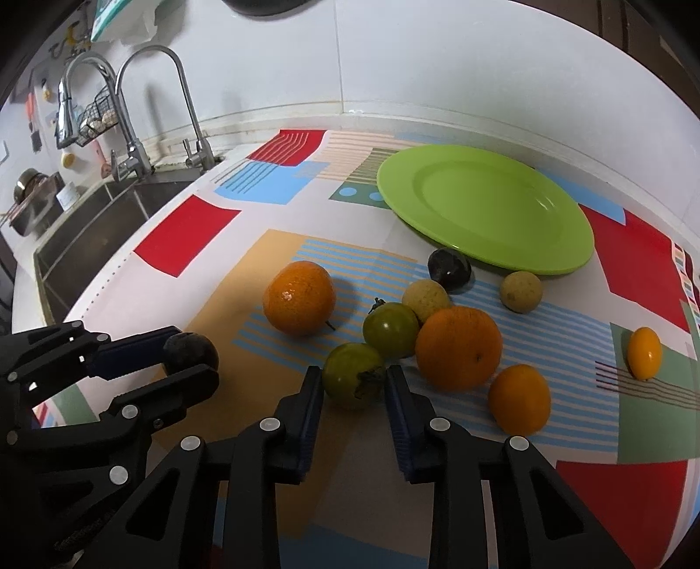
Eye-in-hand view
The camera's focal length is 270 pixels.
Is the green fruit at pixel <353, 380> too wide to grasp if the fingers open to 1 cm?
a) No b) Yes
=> b
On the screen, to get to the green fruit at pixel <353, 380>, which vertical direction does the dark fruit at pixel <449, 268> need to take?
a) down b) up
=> a
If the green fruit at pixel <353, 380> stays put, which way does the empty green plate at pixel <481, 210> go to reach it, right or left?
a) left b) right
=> a
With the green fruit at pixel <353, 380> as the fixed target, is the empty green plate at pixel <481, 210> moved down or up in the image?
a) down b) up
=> a
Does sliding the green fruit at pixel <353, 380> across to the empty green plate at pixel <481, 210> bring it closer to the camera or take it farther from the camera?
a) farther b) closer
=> a
